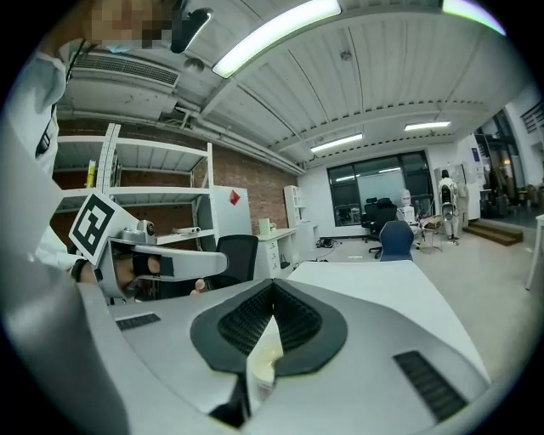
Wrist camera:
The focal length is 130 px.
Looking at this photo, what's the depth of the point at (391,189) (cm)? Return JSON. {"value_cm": 314.0}
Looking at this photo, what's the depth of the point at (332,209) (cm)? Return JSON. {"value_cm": 421.2}
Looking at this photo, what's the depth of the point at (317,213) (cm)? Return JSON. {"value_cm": 447.8}
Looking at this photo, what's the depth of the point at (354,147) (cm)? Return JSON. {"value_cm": 345.5}
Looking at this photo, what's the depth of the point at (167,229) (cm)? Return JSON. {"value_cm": 136.9}
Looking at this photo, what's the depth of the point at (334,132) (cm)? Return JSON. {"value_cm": 265.2}
